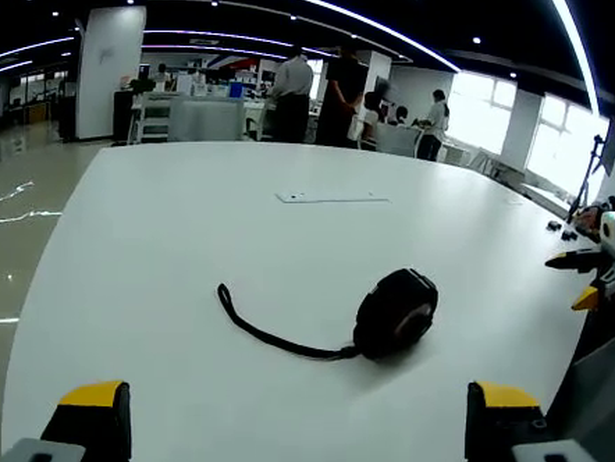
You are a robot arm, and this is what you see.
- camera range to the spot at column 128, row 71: 4.0 m
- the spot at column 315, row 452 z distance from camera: 0.2 m
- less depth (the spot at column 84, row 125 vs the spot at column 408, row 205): The spot at column 408, row 205
